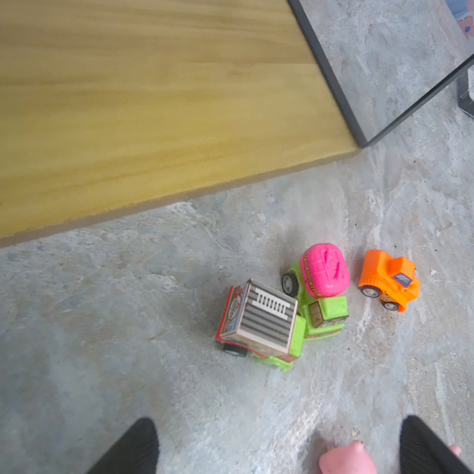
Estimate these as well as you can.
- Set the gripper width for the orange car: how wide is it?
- Something like 4.4 cm.
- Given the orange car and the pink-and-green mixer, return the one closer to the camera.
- The pink-and-green mixer is nearer.
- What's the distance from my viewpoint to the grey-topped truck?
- Somewhere near 15.1 cm.
